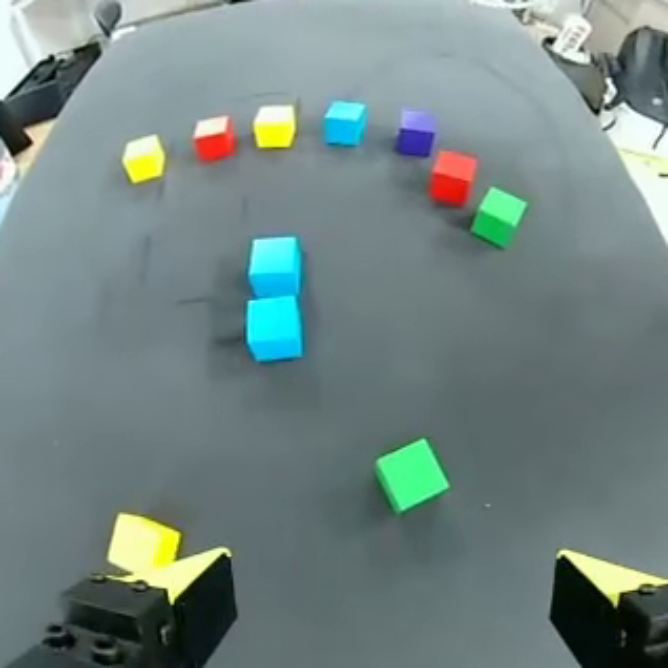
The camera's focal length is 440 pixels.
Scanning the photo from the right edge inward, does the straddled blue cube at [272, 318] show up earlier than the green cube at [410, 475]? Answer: no
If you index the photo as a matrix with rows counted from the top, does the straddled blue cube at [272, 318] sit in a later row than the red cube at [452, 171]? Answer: yes
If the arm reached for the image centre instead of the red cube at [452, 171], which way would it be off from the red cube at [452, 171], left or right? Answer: left
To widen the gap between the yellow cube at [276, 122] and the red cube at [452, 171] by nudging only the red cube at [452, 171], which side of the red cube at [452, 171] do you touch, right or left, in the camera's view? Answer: left
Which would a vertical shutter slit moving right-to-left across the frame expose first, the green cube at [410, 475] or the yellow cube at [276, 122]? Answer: the green cube
